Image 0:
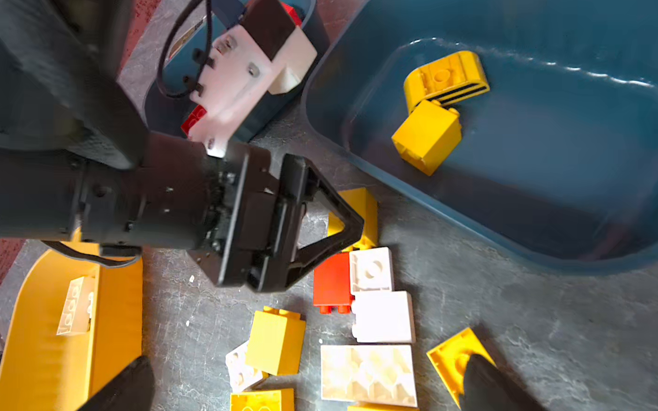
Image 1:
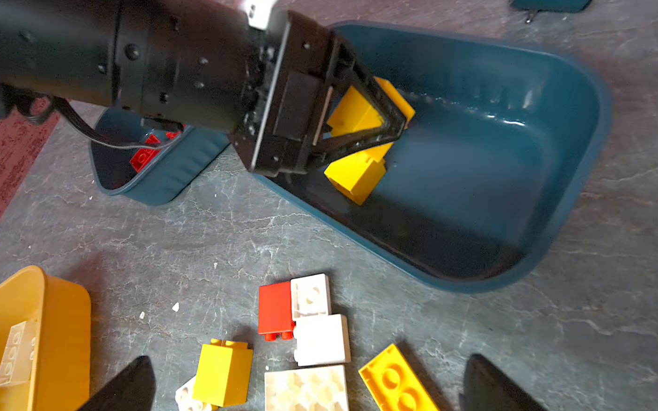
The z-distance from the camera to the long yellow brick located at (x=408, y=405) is 218mm.
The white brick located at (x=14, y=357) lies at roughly 346mm from the camera.
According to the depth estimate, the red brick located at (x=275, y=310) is 268mm from the camera.
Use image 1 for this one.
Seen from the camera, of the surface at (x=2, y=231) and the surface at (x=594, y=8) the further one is the surface at (x=2, y=231).
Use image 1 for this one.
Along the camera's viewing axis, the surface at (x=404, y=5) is 362mm out.
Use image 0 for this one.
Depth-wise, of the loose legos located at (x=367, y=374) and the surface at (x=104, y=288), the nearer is the loose legos located at (x=367, y=374).
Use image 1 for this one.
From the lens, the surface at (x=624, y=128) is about 242mm away.
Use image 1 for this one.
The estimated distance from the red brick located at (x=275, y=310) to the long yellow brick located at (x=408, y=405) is 118mm.
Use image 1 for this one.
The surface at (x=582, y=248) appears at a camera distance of 224mm.
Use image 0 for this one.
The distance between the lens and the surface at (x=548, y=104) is 245mm.
